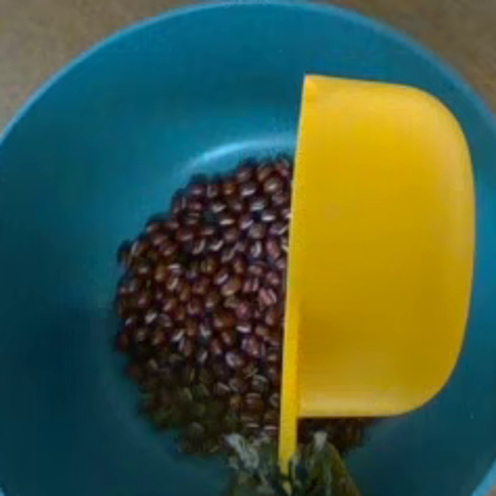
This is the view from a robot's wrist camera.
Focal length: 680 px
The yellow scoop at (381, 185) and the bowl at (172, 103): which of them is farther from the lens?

The bowl.

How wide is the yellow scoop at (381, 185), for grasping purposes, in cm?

About 2.9 cm.

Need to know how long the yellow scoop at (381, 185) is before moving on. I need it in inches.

About 2.2 in.

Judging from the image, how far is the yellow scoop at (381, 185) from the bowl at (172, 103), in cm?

About 14.5 cm.

